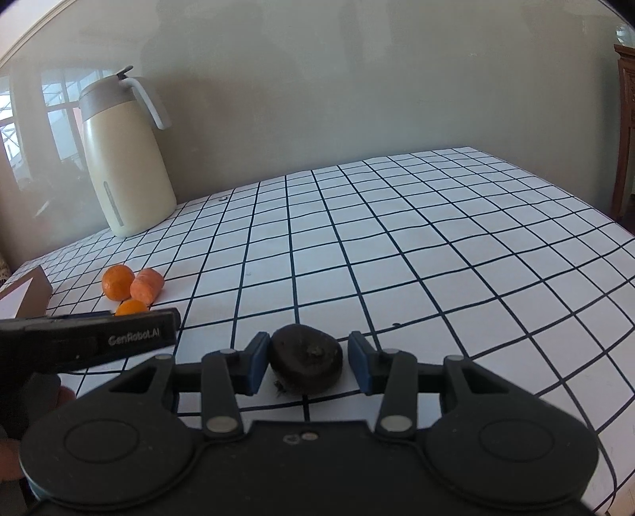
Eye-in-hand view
How much further away from here is the grid cloth located at 437,258 than the point at 516,361? In inches, please. Reply in plain English.
Answer:
by 3.7 inches
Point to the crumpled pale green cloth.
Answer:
I can't tell, because I don't see any crumpled pale green cloth.
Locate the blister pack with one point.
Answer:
I can't spot any blister pack.
